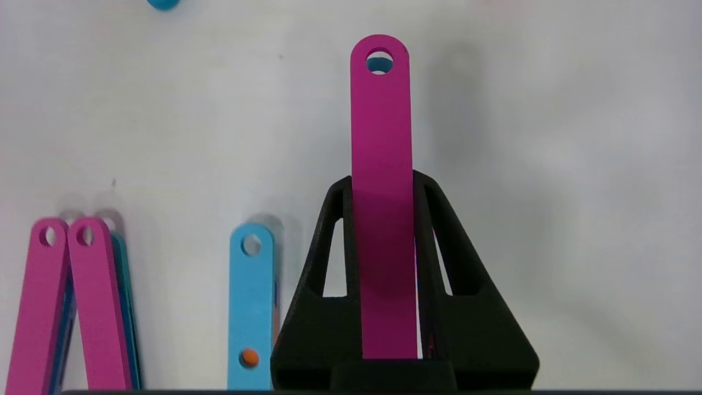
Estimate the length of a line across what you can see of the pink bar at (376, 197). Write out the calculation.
Real span ≈ 2.0 cm
Endpoints: (352, 198), (412, 196)
Span in pixels = sqrt((412 - 352)^2 + (198 - 196)^2) = 60 px
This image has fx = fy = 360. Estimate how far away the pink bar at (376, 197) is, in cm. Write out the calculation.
Distance = focal length * real span / span in pixels = 360 * 2.0 / 60 = 12.0 cm
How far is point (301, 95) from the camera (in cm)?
16.6
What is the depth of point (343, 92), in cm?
16.3
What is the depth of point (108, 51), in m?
0.180
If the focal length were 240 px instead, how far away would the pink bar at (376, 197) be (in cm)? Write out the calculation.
Distance = focal length * real span / span in pixels = 240 * 2.0 / 60 = 8.0 cm
